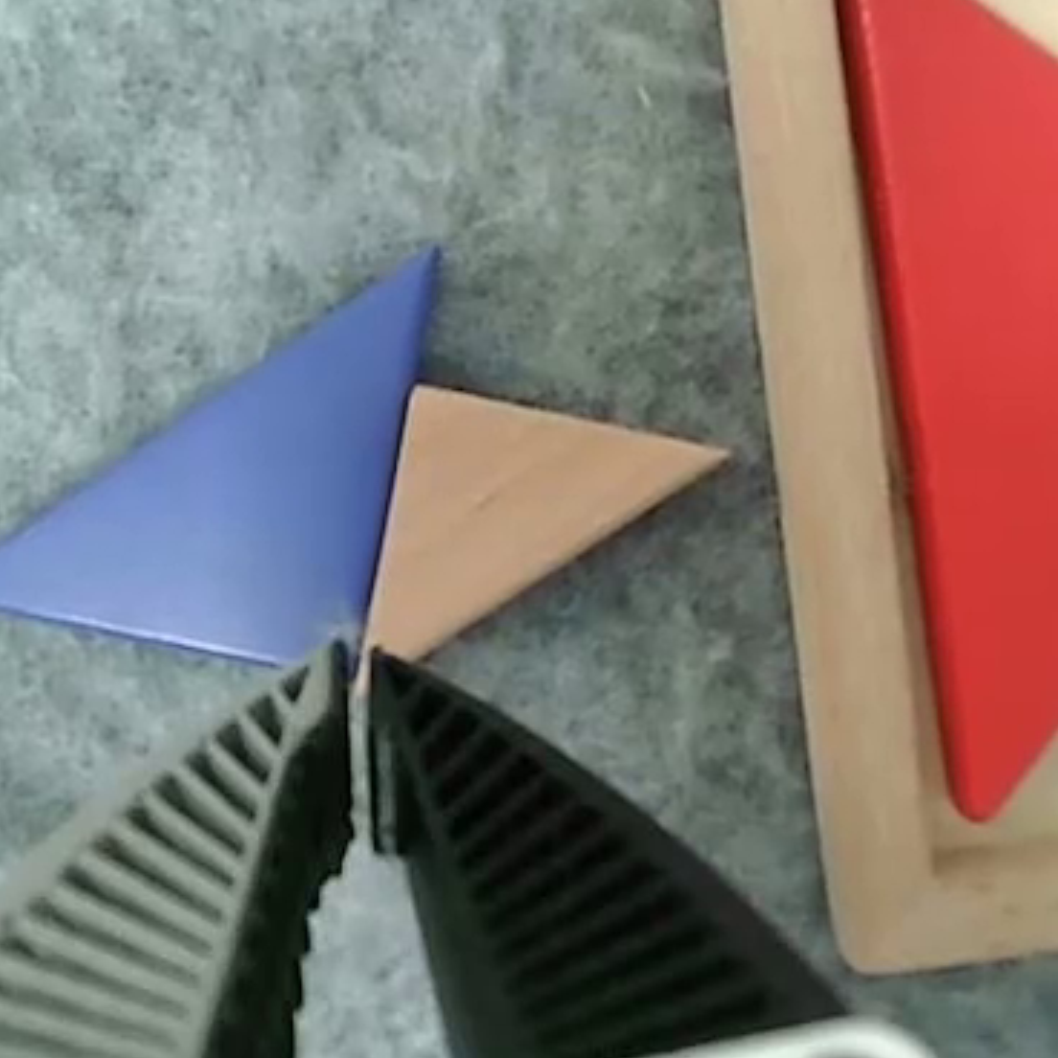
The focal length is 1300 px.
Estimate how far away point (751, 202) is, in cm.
12.7
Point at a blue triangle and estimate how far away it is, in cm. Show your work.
Location: (217, 518)
Endpoints: (180, 418), (330, 640)
Span in the image = √((330 − 180)² + (640 − 418)²) = 268 px
True span ≈ 2.6 cm
Depth = focal length × true span ÷ span in the image = 1300 × 2.6 ÷ 268 = 12.6 cm
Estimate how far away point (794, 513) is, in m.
0.13
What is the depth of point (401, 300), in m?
0.13
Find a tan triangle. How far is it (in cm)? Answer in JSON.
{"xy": [504, 493], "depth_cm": 12.6}
